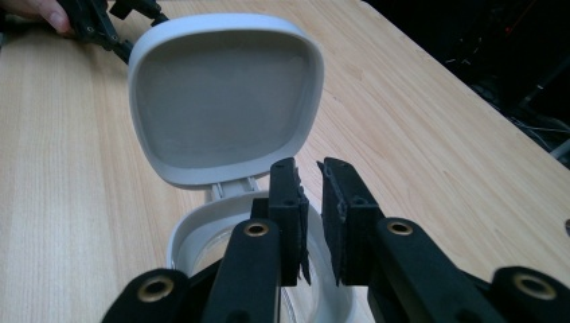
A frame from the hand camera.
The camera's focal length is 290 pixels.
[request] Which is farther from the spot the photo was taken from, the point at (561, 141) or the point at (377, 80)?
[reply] The point at (561, 141)
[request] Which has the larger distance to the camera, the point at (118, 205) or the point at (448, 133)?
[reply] The point at (448, 133)
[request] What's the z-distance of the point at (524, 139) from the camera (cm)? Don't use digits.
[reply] Forty-one centimetres
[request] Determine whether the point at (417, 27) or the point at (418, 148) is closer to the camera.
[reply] The point at (418, 148)
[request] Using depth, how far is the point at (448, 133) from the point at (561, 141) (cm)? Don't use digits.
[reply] One hundred seventy-five centimetres
